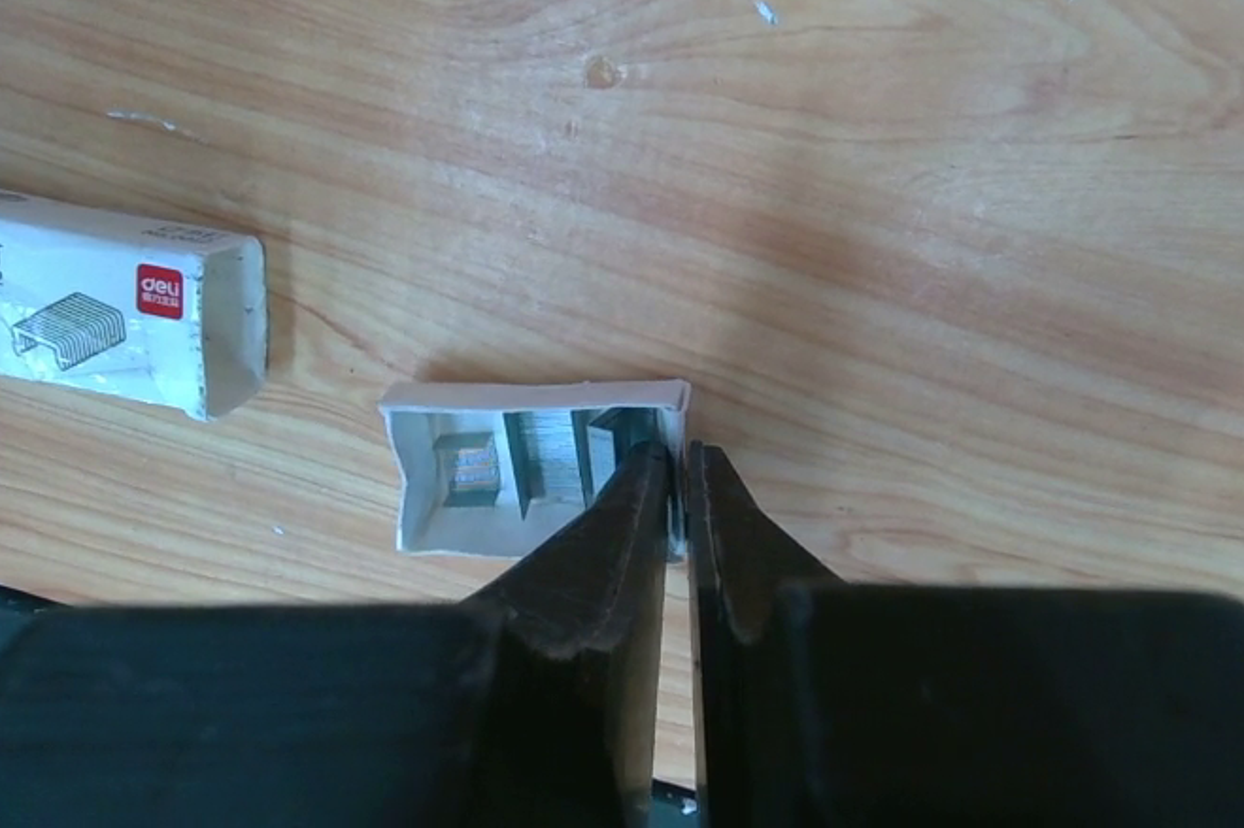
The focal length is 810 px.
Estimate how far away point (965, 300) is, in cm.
13.6
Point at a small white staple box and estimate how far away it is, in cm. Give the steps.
Position in the image: (82, 298)
Edges: (69, 385), (101, 212)
Apparent size = √((101 − 69)² + (385 − 212)²) = 176 px
Real size ≈ 3.1 cm
Distance from the camera = focal length × real size / apparent size = 810 × 3.1 / 176 = 14.3 cm
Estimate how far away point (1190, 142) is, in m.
0.123
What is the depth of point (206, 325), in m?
0.138
